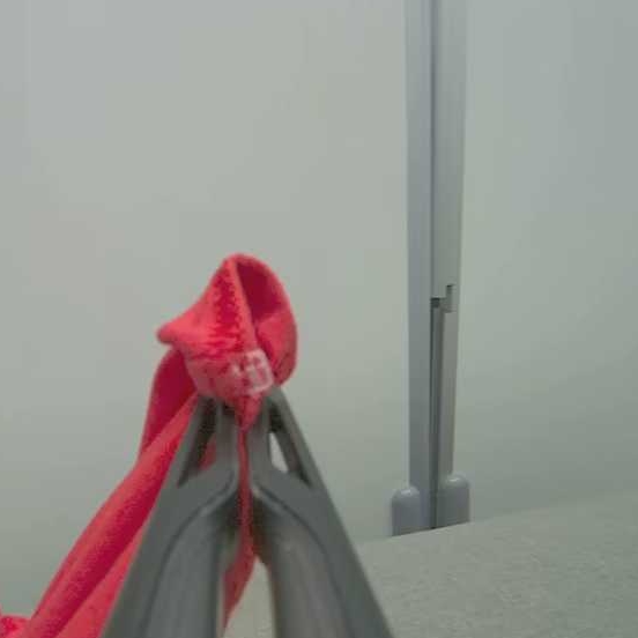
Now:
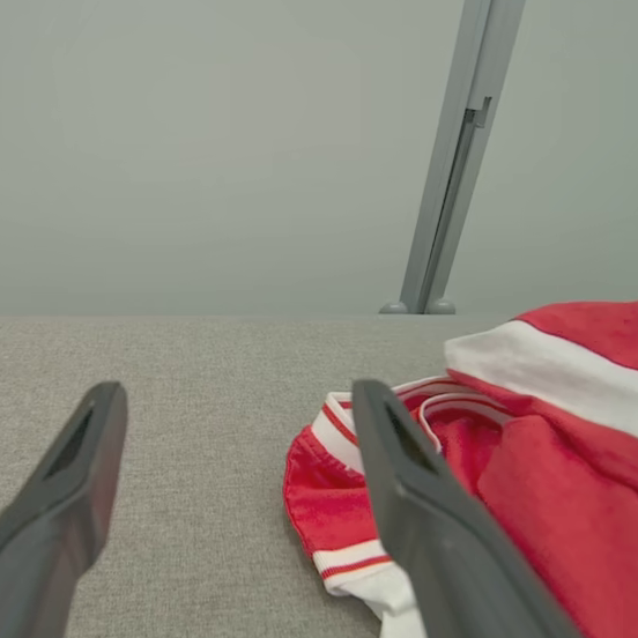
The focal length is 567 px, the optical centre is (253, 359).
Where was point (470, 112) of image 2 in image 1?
[436, 300]
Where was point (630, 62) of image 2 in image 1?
[574, 228]
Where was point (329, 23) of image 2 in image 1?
[287, 250]
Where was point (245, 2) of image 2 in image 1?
[206, 247]
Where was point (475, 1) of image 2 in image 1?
[417, 207]
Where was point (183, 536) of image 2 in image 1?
out of view
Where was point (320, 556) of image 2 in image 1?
out of view
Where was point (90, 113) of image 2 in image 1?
[72, 367]
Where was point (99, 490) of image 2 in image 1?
moved
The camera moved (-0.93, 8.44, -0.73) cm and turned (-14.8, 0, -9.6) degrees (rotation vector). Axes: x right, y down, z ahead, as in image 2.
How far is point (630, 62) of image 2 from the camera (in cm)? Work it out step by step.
Match in image 1: (574, 228)
Lens distortion: too large to triangulate
Estimated depth ~ 64.9 cm
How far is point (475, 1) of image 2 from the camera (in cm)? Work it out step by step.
Match in image 1: (417, 207)
Lens distortion: too large to triangulate
Estimated depth ~ 59.9 cm
